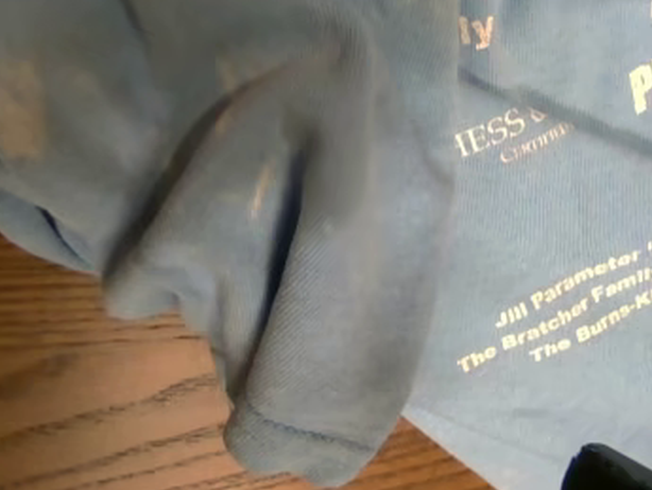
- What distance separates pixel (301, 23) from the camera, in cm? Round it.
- Estimated at 12 cm.
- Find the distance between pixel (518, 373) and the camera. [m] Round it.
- 0.19 m.
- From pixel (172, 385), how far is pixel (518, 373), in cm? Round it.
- About 10 cm apart.
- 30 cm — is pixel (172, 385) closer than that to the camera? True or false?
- true
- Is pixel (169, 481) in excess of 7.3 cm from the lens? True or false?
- true
